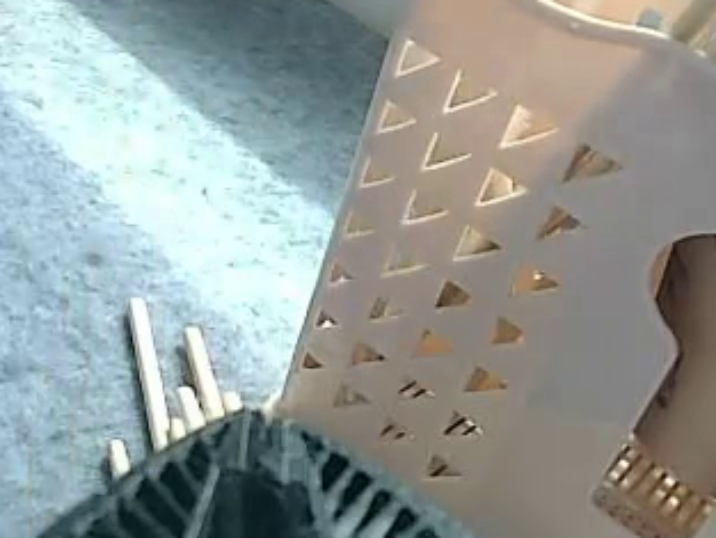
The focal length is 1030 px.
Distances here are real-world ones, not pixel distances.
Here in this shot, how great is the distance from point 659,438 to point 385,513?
14.3 cm

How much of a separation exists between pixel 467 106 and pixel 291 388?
105 mm

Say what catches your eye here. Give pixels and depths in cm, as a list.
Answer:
- basket (582, 269): 22.2 cm

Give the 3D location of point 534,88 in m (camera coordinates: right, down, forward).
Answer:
(0.037, -0.038, 0.214)

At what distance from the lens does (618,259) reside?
8.49 inches

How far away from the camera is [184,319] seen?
33.7cm

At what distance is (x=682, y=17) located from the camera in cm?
19.4

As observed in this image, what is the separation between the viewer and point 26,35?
1.514 ft

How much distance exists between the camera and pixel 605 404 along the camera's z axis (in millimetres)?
230

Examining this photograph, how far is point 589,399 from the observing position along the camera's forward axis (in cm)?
23.2

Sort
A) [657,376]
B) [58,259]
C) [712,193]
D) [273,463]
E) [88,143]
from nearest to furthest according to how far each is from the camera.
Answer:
[273,463] < [712,193] < [657,376] < [58,259] < [88,143]

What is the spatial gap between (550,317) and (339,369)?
6.8cm

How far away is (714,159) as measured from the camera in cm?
19.6

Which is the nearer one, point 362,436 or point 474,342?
point 474,342

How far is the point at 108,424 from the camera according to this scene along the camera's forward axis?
29.0 cm

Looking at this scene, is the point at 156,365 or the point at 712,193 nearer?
the point at 712,193

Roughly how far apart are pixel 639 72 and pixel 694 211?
0.029 meters

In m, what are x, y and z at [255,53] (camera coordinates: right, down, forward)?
(-0.053, -0.110, 0.523)
